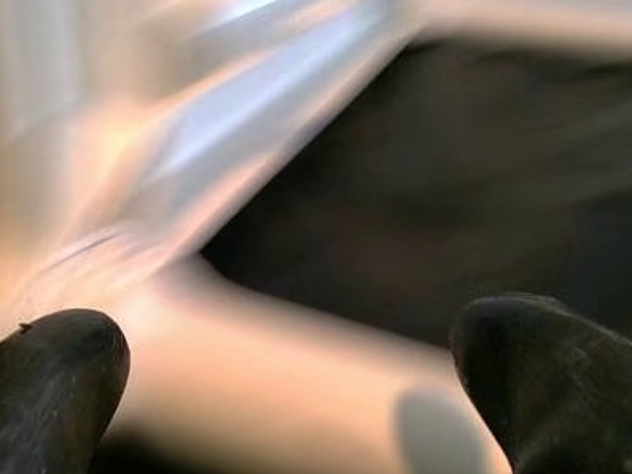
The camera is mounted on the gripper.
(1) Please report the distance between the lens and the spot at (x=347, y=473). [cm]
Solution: 14.4 centimetres
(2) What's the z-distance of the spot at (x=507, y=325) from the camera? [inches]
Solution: 3.5 inches
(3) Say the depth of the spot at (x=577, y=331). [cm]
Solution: 8.0 centimetres
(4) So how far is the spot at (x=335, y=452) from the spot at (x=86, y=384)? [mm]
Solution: 79 millimetres
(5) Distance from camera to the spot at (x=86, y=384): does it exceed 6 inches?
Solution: No
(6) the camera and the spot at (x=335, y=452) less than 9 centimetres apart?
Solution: No
